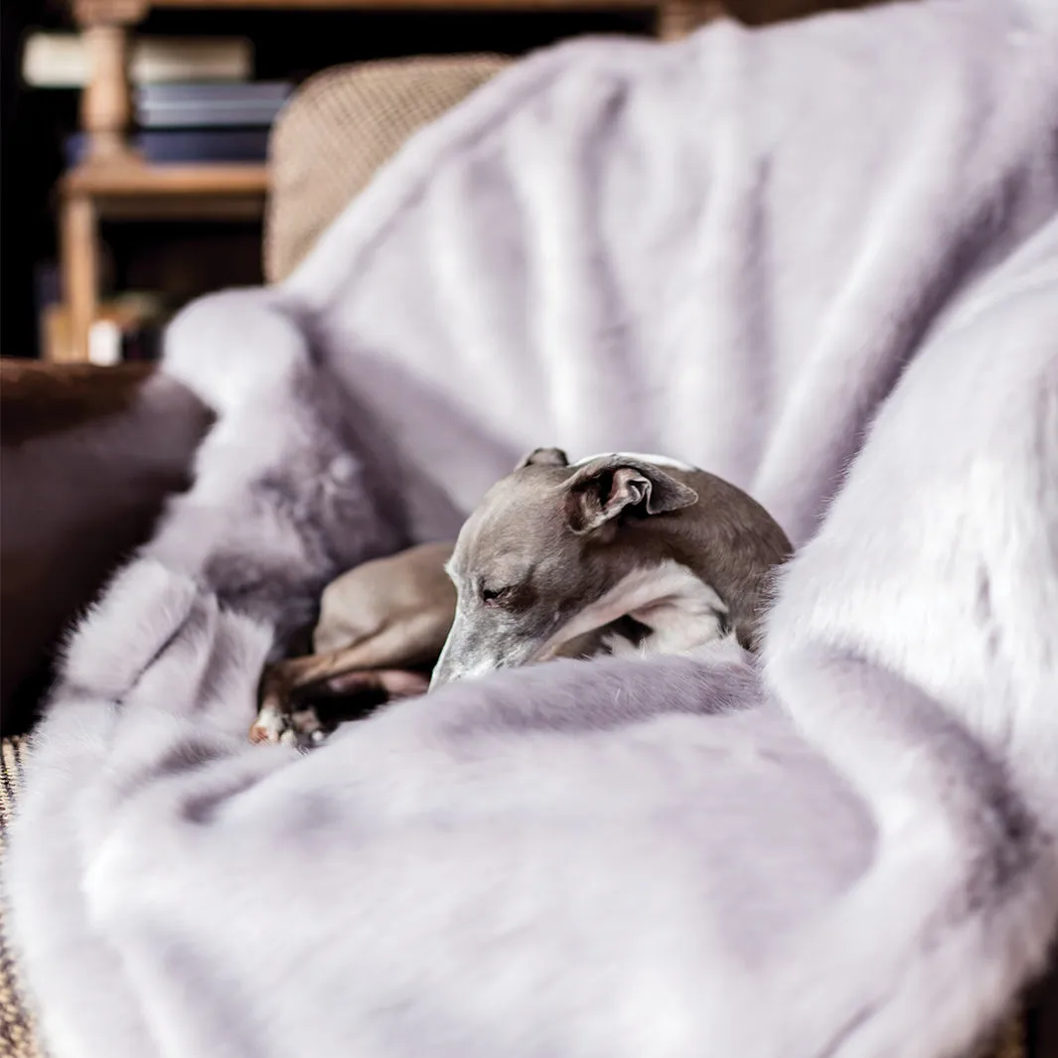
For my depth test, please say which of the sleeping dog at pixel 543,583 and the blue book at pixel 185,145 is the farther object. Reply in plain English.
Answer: the blue book
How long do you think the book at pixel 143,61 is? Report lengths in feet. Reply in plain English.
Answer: I'd put the book at pixel 143,61 at 0.9 ft.
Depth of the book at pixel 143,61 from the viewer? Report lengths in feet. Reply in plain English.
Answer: It's roughly 6.9 ft from the lens.
